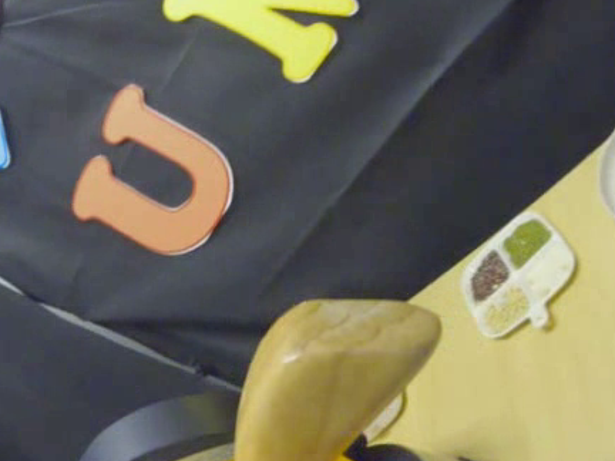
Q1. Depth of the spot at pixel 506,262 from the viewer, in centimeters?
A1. about 59.9 cm

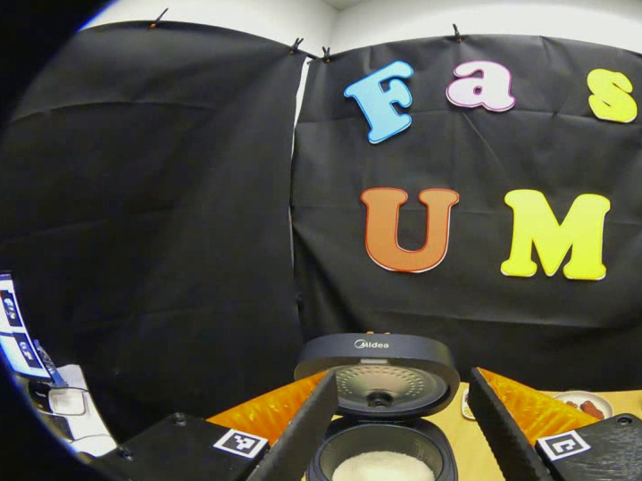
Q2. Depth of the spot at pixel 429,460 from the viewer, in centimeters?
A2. about 30.8 cm

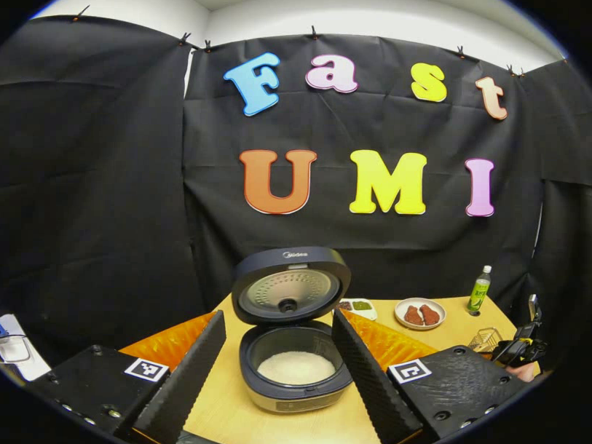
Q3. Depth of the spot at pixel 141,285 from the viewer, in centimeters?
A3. about 77.5 cm

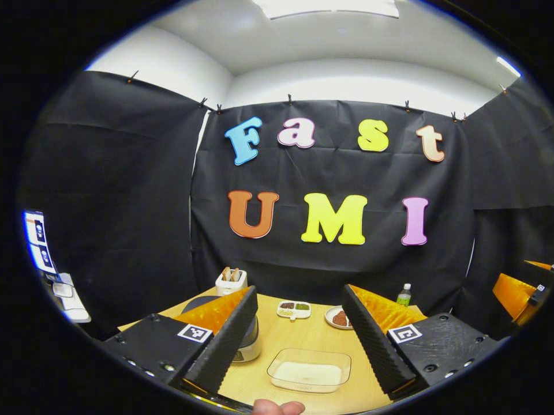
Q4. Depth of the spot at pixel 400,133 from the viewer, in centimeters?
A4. about 83.2 cm

